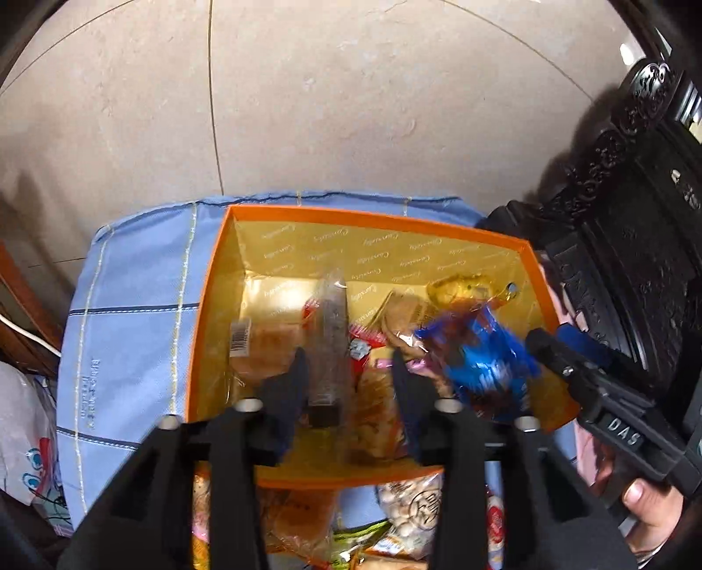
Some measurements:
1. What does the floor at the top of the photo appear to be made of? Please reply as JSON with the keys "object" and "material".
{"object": "floor", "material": "stone or ceramic tile"}
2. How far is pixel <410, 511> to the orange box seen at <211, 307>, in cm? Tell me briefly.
Somewhere around 23.7 centimetres.
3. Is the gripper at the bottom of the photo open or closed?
The gripper is open.
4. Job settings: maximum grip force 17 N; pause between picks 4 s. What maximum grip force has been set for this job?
17 N
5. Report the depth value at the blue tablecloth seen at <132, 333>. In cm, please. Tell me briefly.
It's 23.9 centimetres away.
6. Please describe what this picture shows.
The picture shows a view from above of an open orange-rimmed box with a golden interior holding assorted packaged items, set on a blue fabric-covered surface, with dark gripper fingers in the foreground and a hand holding a device at the right.
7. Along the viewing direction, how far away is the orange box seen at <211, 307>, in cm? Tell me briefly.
Roughly 18.6 centimetres.
